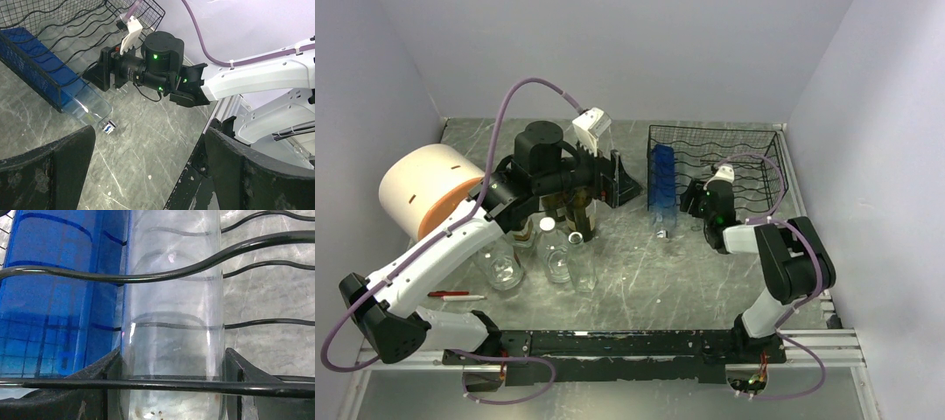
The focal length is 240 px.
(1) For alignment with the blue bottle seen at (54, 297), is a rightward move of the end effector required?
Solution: No
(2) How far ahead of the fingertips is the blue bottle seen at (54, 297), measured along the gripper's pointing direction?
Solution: Roughly 3 cm
